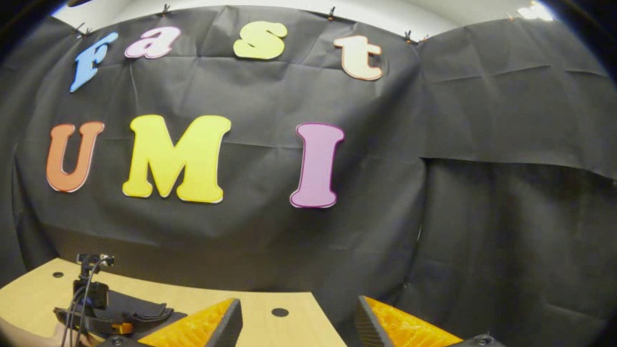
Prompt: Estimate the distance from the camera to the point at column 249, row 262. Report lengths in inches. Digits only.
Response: 27.9

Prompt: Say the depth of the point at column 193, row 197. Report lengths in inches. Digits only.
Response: 25.9

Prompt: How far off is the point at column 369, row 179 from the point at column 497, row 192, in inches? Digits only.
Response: 19.1

